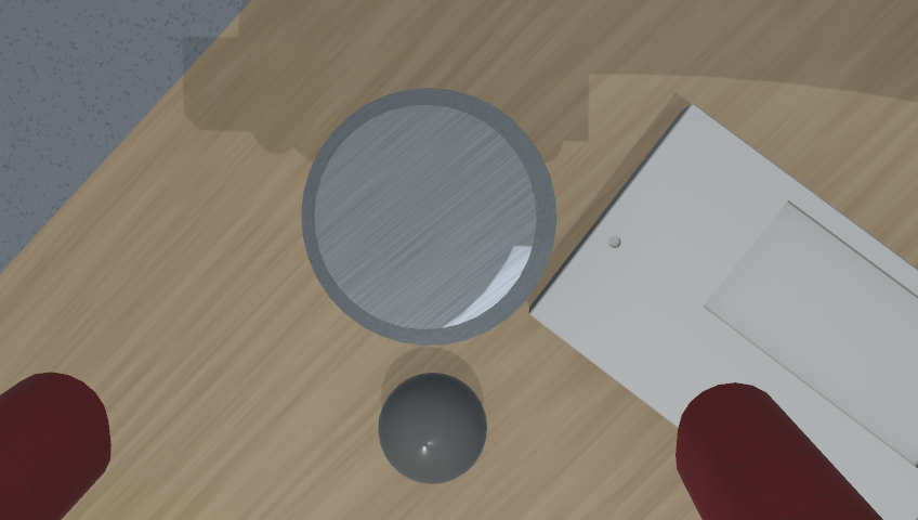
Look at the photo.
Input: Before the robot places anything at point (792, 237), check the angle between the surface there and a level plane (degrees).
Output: ~0°
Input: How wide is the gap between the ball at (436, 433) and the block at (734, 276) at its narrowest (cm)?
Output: ~3.4 centimeters
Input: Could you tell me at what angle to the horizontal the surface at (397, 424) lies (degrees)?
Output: ~36°
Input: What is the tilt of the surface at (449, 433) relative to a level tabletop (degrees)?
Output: ~26°
